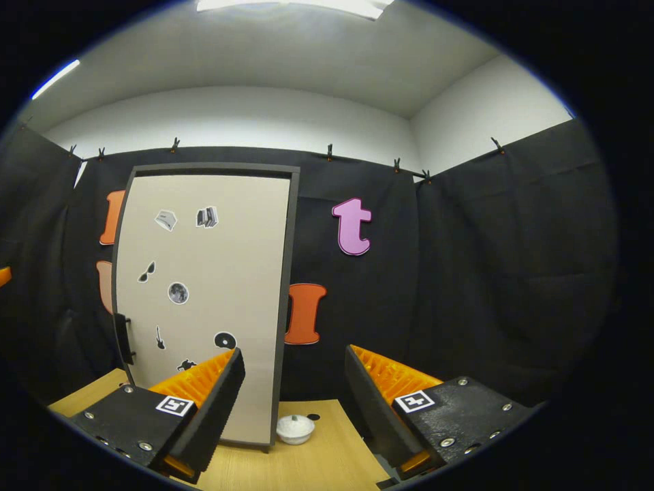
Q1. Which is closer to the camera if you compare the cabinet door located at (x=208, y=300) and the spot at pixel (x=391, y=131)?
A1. The cabinet door located at (x=208, y=300).

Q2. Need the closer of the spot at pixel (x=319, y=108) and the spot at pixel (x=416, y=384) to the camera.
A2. The spot at pixel (x=416, y=384).

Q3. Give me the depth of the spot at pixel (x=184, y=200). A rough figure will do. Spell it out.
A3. Twenty-eight centimetres.

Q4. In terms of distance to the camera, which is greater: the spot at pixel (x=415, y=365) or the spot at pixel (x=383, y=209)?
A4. The spot at pixel (x=383, y=209).

